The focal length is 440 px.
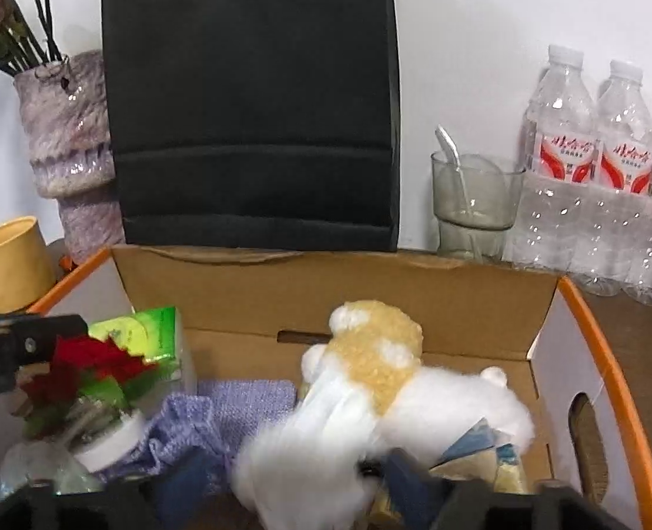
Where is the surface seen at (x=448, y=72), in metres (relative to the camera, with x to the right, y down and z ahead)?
(0.118, -0.191, 0.386)

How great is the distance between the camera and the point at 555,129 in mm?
330

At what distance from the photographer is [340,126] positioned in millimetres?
319

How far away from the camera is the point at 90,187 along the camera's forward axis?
1.336 feet

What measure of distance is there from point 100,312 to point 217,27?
24.4 cm

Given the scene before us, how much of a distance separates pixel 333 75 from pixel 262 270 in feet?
0.50

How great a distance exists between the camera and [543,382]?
0.25 m

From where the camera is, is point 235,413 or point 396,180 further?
point 396,180

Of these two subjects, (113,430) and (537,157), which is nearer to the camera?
(113,430)

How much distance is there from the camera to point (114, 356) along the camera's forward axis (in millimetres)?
168

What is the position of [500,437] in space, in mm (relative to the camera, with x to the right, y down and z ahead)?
(75, 69, 163)

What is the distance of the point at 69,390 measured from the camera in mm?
150

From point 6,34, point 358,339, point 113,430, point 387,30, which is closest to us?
point 113,430

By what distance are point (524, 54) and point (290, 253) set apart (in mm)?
301

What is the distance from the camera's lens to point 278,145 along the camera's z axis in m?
0.34

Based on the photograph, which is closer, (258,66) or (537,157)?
(258,66)

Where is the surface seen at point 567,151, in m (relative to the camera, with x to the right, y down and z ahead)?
(0.208, -0.108, 0.332)

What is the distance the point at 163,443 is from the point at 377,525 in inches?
3.82

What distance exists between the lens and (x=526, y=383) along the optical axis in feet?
0.88

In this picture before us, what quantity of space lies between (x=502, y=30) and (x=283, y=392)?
37.5 centimetres

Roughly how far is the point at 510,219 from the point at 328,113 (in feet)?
0.62

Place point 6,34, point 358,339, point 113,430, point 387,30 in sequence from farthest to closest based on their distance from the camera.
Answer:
point 6,34, point 387,30, point 358,339, point 113,430

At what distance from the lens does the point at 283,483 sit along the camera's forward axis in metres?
0.15
